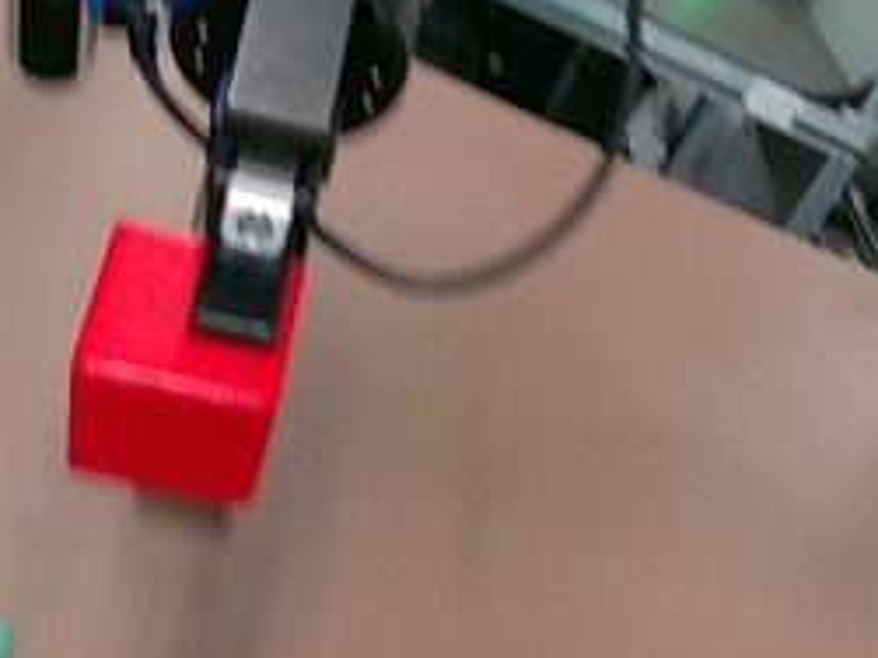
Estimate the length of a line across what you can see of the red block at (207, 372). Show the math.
Actual span ≈ 6.0 cm
Endpoints: (80, 339), (286, 393)
Apparent span = sqrt((286 - 80)^2 + (393 - 339)^2) = 213 px
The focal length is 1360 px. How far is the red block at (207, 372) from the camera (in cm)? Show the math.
Depth = focal length * actual span / apparent span = 1360 * 6.0 / 213 = 38.3 cm
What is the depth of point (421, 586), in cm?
75.5
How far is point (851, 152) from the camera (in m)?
2.281
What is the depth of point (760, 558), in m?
0.948
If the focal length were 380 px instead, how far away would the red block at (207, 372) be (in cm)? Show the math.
Depth = focal length * actual span / apparent span = 380 * 6.0 / 213 = 10.7 cm
